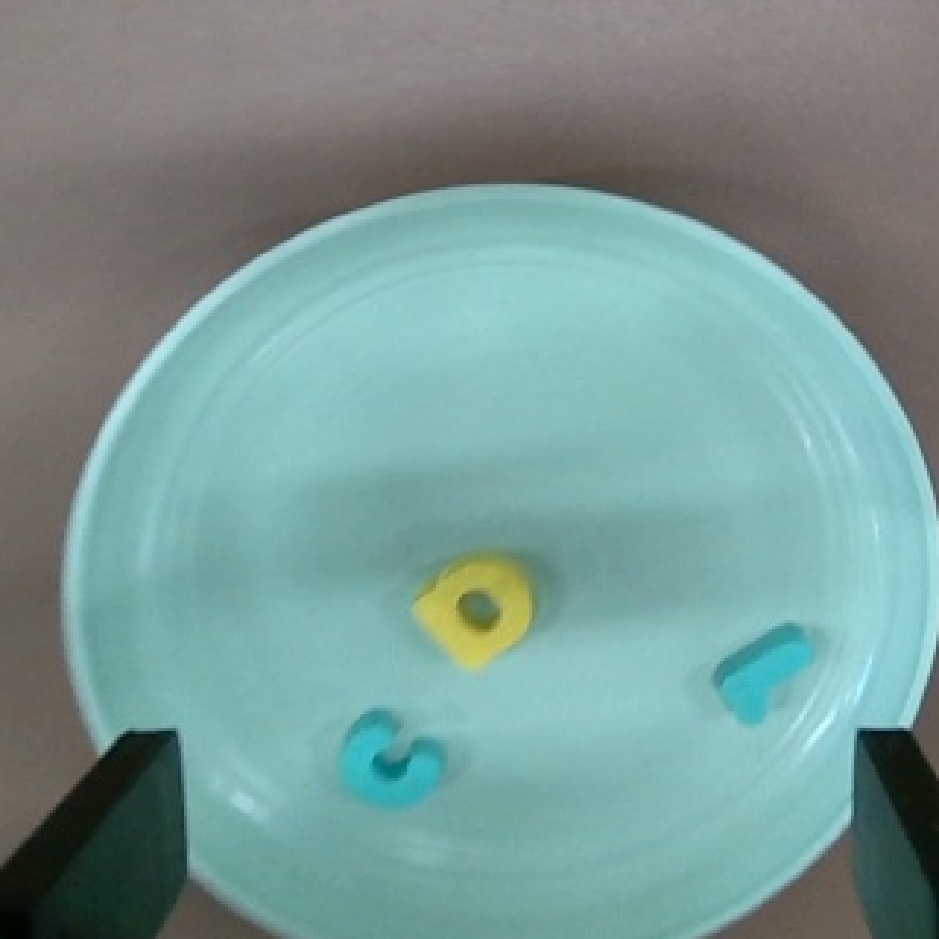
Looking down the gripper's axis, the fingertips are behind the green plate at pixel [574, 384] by 10.7 cm.
